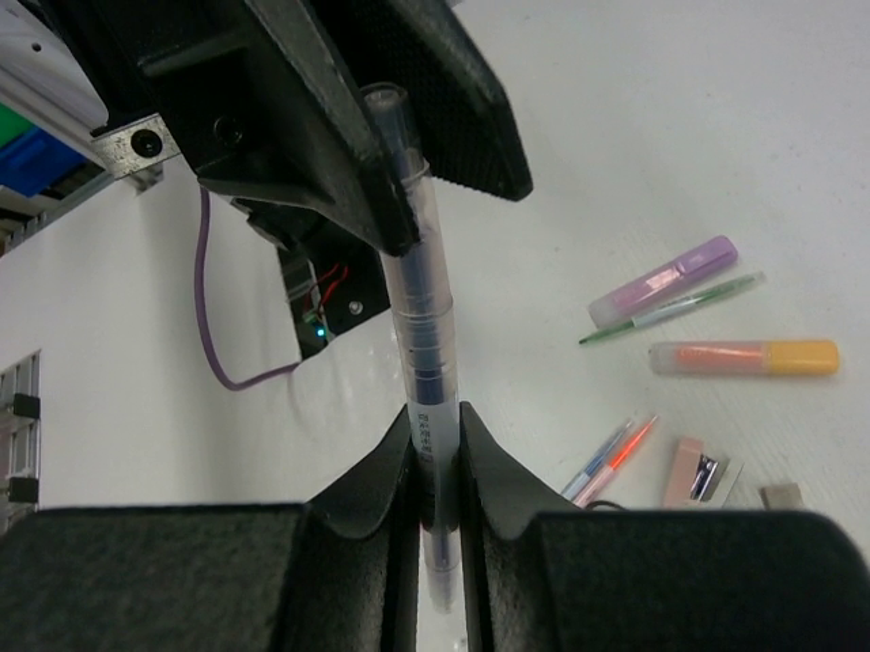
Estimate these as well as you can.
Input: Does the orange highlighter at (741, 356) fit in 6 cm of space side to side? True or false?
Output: True.
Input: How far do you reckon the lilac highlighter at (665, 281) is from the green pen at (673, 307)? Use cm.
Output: Straight line: 2.1 cm.
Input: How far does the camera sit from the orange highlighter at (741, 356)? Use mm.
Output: Estimated at 376 mm.
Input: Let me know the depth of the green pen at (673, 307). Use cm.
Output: 41.4 cm or so.
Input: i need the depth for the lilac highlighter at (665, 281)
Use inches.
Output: Roughly 16.4 in from the viewpoint.
